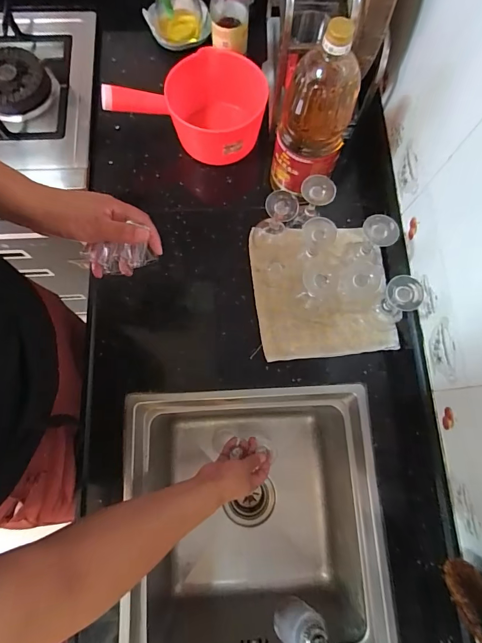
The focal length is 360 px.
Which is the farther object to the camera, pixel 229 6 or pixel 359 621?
pixel 229 6

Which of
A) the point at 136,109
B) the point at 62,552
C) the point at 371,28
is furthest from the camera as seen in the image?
the point at 136,109

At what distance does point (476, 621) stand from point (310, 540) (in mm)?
367

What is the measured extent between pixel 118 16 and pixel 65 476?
95.7cm

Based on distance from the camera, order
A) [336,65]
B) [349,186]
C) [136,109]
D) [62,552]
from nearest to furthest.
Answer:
[62,552] < [336,65] < [136,109] < [349,186]

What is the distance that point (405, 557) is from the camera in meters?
0.549

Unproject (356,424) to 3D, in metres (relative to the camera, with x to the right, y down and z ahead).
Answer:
(0.195, 0.173, 0.602)

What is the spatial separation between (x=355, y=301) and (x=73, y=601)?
1.783 feet

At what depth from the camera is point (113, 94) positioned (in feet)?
1.935

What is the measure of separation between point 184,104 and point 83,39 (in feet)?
0.856

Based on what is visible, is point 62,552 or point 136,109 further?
point 136,109

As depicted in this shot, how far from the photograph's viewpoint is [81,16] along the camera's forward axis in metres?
0.744

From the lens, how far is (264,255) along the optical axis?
641 mm

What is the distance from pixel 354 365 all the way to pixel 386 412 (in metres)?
0.093

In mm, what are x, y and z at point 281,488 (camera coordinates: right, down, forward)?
(88, 362, 774)

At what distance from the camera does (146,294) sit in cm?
63.6

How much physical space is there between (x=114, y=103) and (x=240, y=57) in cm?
24.0

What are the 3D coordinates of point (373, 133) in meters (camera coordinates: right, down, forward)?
(0.257, -0.363, 0.692)

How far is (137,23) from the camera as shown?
2.702ft

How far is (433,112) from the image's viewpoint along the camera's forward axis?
1.812 feet

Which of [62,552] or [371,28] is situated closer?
[62,552]

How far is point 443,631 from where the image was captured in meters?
0.494

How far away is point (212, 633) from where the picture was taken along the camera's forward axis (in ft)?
1.862
